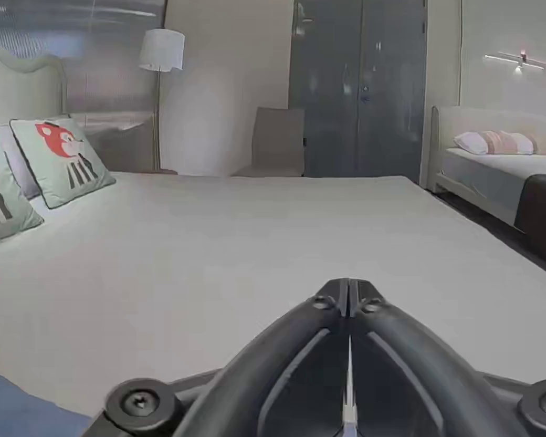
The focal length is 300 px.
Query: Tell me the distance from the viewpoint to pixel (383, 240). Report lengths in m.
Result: 0.76 meters
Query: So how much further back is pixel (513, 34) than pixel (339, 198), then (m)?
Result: 1.07 meters
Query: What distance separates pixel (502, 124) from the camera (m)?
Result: 2.41 meters
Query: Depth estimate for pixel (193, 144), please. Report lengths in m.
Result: 2.99 meters
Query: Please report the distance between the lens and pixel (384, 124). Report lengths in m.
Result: 2.79 meters
